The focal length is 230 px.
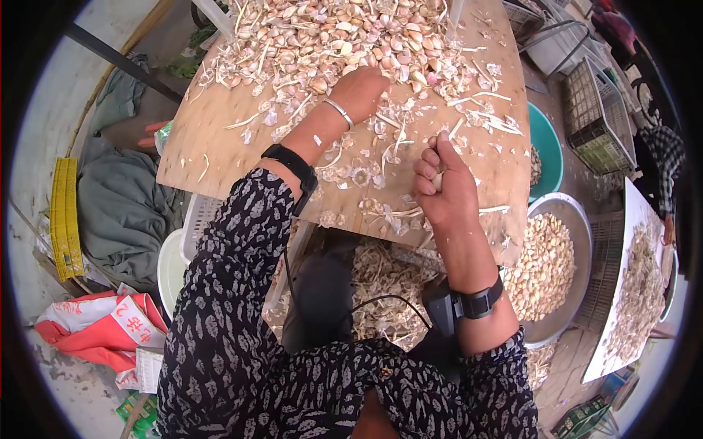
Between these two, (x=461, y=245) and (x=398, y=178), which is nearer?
(x=461, y=245)

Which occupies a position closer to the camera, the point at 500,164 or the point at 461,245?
the point at 461,245

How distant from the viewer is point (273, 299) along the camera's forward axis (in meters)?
0.512

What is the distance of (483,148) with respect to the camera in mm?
342

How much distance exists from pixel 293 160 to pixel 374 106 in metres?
0.144

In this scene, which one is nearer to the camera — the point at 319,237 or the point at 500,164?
the point at 500,164

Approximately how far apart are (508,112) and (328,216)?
41.7 centimetres

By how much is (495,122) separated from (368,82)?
0.836 ft

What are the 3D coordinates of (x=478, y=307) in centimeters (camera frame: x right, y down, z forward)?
(15.3, 10.1, 22.8)

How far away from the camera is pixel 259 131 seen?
1.297 feet

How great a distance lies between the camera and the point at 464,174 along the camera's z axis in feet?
0.760

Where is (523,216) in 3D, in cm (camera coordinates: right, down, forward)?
(31.9, -1.4, 32.9)

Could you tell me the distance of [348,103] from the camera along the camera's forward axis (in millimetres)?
278

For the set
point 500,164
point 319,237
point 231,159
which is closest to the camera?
point 500,164

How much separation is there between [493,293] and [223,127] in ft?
1.888

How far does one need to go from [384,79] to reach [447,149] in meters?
0.162

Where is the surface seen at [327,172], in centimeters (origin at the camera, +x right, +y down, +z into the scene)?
(-4.1, -8.7, 37.0)

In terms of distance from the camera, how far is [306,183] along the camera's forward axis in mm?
281

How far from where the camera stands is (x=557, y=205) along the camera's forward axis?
2.152 ft

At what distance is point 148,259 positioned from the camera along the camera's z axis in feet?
2.352

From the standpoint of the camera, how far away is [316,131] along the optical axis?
0.870 ft

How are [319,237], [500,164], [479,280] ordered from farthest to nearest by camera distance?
[319,237], [500,164], [479,280]

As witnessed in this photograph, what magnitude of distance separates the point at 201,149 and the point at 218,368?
0.475 meters
